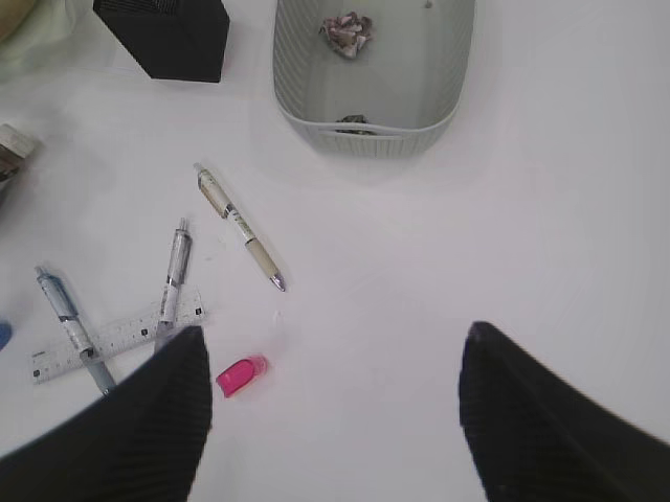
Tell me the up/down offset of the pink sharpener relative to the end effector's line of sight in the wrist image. Down 7.8 inches.
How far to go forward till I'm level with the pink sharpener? 9.1 inches.
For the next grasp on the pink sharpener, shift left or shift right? Left.
